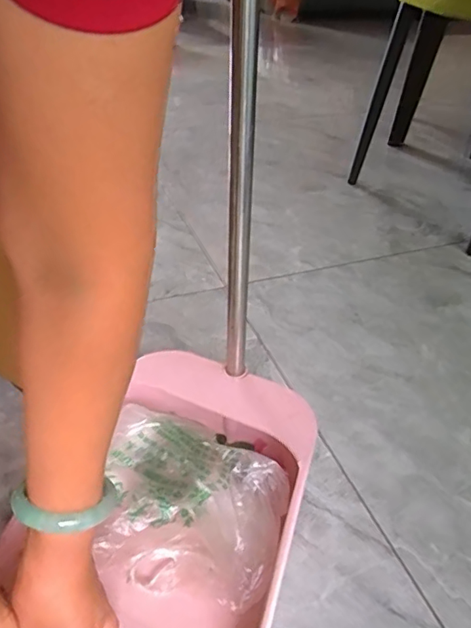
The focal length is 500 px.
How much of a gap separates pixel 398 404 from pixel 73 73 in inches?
22.81

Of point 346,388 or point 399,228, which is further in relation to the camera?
point 399,228

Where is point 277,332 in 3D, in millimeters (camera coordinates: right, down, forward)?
(62, 28, 749)

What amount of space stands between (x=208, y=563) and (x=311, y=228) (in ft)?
2.441

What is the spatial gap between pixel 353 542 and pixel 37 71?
19.04 inches

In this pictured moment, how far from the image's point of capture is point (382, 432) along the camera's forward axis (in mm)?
606

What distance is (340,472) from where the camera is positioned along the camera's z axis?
21.96 inches

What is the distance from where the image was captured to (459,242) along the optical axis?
1.011 meters

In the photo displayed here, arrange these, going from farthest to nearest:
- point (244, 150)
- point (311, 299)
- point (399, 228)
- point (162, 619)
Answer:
1. point (399, 228)
2. point (311, 299)
3. point (162, 619)
4. point (244, 150)

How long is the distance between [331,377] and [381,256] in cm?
36.3

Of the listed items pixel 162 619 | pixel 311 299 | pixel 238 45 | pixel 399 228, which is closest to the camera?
pixel 238 45

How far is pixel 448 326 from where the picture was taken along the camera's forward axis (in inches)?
30.78

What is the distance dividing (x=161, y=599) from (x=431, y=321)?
564mm

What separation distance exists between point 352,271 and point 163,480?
0.559 metres

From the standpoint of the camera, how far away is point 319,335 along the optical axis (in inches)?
29.29

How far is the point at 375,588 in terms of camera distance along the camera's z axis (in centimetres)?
46.0

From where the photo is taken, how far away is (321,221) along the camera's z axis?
1075 mm

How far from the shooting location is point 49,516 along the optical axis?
314mm

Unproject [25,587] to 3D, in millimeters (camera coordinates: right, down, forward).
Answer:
(-137, 180, 328)

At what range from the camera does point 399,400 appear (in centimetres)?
65.4

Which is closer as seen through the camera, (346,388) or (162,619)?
(162,619)

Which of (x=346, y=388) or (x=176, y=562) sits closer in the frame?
(x=176, y=562)

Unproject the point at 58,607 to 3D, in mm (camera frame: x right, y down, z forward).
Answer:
(-118, 196, 334)
